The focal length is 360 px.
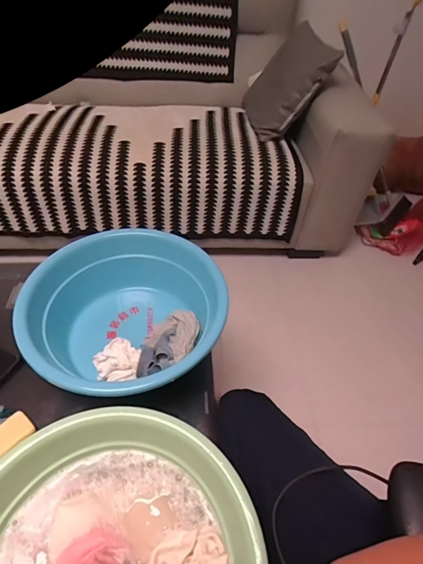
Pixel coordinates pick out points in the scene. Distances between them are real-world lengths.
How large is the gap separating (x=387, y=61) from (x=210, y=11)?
677 millimetres

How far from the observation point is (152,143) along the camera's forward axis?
123.1 cm

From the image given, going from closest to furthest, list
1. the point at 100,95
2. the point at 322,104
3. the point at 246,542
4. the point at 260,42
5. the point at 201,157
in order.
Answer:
the point at 246,542
the point at 322,104
the point at 201,157
the point at 260,42
the point at 100,95

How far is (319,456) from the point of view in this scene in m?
0.564

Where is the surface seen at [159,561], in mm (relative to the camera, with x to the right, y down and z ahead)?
(-61, 331, 425)

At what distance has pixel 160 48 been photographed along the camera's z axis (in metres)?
1.452

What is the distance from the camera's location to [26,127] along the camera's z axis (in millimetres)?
1259

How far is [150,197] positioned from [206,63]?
0.670 meters

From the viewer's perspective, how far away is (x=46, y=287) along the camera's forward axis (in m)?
0.622

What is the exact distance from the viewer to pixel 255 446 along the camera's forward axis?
581mm

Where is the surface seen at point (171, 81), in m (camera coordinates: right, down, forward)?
(-0.172, -0.854, 1.531)

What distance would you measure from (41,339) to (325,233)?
118.0 centimetres

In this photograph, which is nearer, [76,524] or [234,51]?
[76,524]

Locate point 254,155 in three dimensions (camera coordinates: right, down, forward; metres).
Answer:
(0.148, -0.432, 1.227)

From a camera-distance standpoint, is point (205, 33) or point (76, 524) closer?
point (76, 524)

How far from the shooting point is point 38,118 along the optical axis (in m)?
1.301

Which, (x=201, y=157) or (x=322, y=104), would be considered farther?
(x=201, y=157)

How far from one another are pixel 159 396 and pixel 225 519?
0.222 m

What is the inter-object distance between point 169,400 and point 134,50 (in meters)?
1.438

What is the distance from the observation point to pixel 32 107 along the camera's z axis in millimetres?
1343

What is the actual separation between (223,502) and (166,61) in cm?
158.8

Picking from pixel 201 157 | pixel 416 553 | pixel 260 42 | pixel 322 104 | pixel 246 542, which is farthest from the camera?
pixel 260 42

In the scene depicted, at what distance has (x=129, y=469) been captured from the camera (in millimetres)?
491
